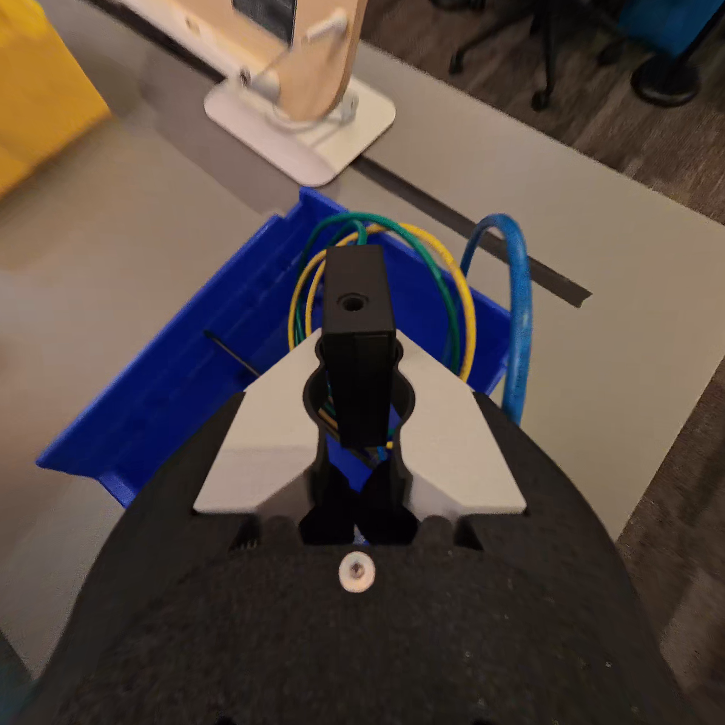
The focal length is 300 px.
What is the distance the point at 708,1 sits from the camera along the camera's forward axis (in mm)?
1088

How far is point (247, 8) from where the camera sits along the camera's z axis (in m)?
0.236

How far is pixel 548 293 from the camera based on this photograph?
0.325 metres

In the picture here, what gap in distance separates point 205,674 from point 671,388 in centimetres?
40.9

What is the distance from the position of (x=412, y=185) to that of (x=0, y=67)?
1.511ft

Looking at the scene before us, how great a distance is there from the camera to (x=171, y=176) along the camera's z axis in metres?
0.390

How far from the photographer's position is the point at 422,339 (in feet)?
1.018

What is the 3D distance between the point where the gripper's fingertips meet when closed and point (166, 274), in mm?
316

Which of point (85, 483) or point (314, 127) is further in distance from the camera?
point (314, 127)

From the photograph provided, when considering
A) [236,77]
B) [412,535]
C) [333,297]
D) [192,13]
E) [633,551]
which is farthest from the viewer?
[633,551]

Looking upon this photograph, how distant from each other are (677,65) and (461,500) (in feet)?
6.760

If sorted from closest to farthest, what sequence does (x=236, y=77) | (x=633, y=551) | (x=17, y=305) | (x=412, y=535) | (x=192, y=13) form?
(x=412, y=535)
(x=236, y=77)
(x=192, y=13)
(x=17, y=305)
(x=633, y=551)

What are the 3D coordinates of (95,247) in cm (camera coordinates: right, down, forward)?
(-32.3, -13.9, 36.8)

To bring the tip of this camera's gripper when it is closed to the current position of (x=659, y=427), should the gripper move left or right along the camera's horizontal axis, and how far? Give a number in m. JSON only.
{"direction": "right", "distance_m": 0.280}

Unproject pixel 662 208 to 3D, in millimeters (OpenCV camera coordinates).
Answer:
(338, -174, 343)

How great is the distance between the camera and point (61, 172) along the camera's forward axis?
1.313 feet

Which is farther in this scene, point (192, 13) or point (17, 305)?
point (17, 305)

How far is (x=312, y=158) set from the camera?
381 millimetres

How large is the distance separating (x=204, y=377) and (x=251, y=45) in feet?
0.915

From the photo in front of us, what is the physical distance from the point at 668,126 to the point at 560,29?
65.3 centimetres

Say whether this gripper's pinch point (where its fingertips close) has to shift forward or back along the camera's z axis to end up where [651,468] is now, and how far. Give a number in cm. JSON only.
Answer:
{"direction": "forward", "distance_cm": 12.5}

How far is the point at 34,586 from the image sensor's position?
27.8 centimetres

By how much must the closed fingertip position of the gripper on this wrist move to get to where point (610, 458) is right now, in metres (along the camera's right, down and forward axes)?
(0.230, 0.104, 0.129)

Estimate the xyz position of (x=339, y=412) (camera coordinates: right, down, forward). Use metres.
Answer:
(-0.010, 0.022, 0.133)

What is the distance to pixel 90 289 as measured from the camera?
1.160 ft

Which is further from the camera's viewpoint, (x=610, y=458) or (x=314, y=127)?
(x=314, y=127)

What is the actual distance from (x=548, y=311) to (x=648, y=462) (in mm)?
165
